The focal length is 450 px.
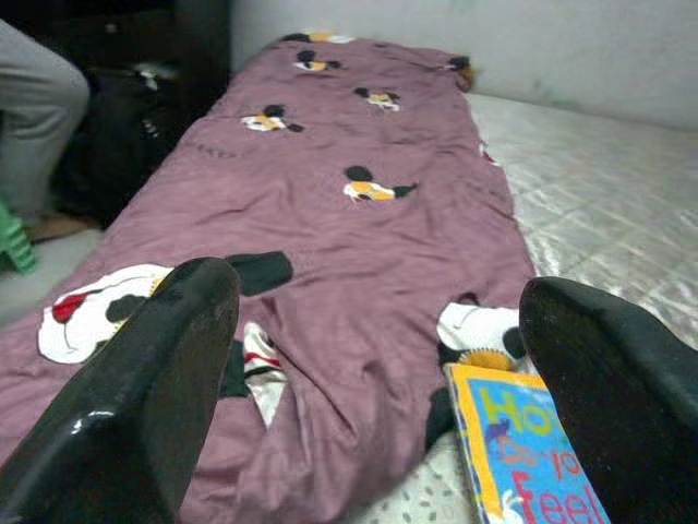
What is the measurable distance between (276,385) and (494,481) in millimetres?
202

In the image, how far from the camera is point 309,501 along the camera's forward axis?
0.294 metres

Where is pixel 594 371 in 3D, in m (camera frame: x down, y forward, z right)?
(0.018, 0.074, 0.041)

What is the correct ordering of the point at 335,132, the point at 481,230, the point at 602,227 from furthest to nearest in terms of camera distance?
the point at 335,132, the point at 602,227, the point at 481,230

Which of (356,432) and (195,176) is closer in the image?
(356,432)

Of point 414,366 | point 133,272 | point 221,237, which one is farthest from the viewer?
point 221,237

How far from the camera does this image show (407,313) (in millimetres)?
482

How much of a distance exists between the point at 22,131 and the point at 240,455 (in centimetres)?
93.7

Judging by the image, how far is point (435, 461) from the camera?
16.03 inches

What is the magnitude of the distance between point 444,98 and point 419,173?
489 mm

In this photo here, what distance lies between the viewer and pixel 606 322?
7.2 centimetres

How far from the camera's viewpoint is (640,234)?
0.815 meters

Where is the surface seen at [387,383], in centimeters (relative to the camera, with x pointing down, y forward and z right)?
(10.8, 39.8, 3.3)

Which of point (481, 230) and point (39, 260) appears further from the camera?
point (39, 260)

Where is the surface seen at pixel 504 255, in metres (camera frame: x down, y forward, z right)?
(-0.009, 0.627, 0.216)

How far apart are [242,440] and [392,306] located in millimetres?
222

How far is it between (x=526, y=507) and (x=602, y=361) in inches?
14.30

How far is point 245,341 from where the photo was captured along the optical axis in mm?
420

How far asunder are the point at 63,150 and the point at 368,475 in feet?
3.344

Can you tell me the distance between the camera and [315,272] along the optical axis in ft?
1.826

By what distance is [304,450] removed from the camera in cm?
31.0

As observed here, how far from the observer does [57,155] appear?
983 millimetres

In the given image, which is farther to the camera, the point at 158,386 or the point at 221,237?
the point at 221,237
